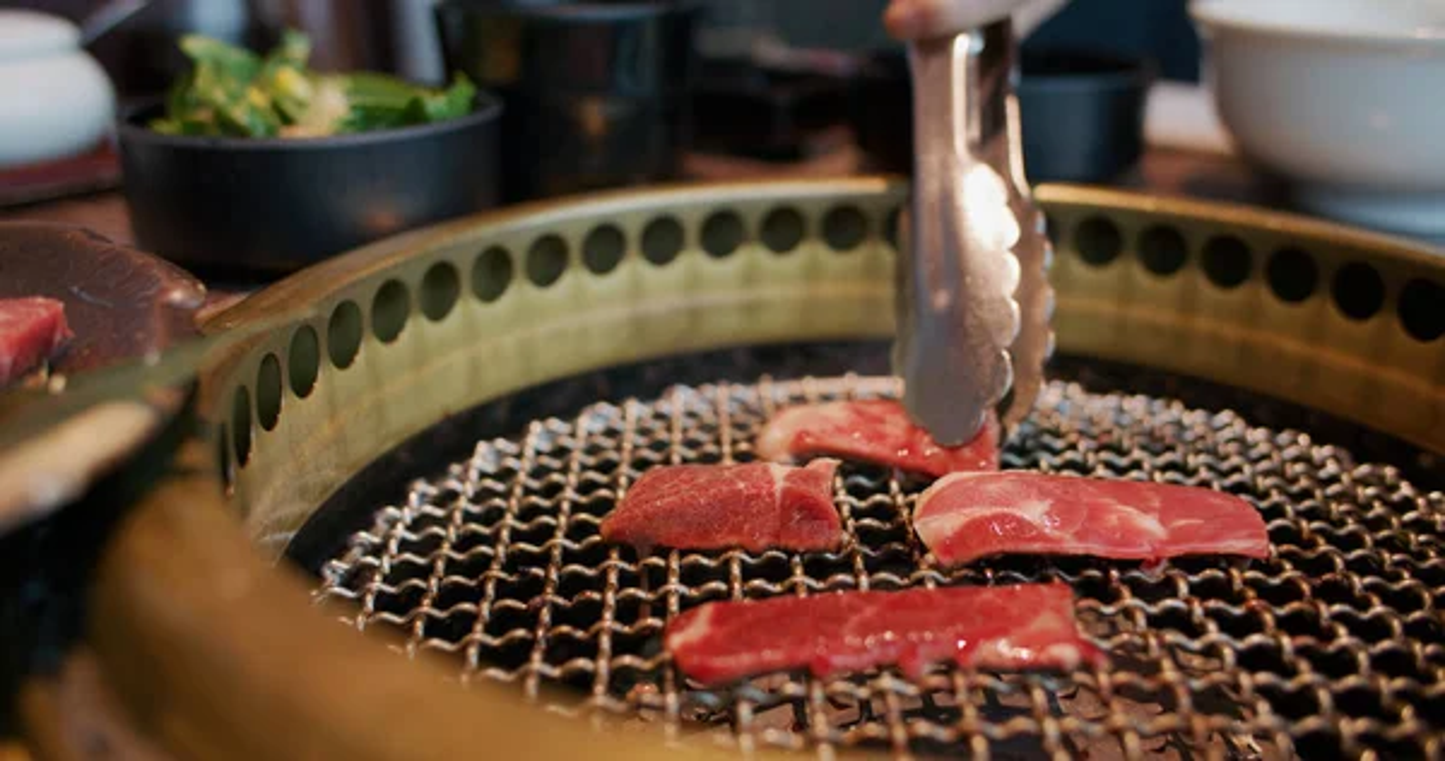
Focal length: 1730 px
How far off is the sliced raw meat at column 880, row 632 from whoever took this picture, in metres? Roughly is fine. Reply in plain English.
The sliced raw meat at column 880, row 632 lies at roughly 0.41 metres from the camera.
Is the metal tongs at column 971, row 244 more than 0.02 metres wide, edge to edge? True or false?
true
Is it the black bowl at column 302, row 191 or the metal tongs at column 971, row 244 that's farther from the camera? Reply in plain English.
Of the pair the black bowl at column 302, row 191 and the metal tongs at column 971, row 244, the one farther out is the black bowl.
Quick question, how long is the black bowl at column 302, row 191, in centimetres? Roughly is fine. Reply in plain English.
The longest measurement of the black bowl at column 302, row 191 is around 12 centimetres.
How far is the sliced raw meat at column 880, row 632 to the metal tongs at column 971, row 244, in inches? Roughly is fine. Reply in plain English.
The vector from the sliced raw meat at column 880, row 632 to the metal tongs at column 971, row 244 has a length of 5 inches.
